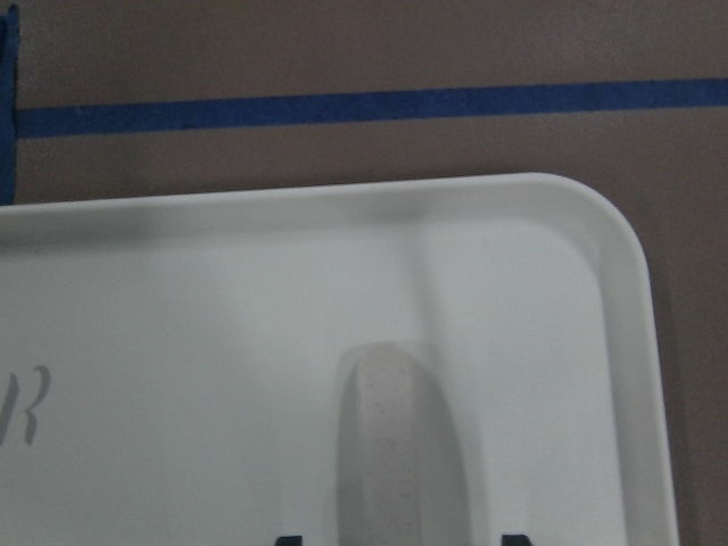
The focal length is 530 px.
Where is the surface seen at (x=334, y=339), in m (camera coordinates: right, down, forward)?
(-0.009, 0.020, 0.167)

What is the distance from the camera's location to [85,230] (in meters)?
0.163

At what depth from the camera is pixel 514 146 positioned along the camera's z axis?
0.577 feet

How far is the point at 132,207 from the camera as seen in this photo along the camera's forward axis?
158mm

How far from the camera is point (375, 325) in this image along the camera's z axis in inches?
6.60

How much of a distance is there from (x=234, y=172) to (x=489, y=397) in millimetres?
110

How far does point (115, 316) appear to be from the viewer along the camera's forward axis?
167 millimetres

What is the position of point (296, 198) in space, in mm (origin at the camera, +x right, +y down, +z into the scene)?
(-21, -23, 159)

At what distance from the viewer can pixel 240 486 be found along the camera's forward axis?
162 millimetres

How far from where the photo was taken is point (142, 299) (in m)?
0.167

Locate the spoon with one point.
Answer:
(397, 437)

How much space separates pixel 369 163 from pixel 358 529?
115 mm

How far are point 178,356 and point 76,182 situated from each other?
0.220 ft

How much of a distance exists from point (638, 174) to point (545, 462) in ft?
0.323

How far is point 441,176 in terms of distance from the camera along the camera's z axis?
6.89 inches
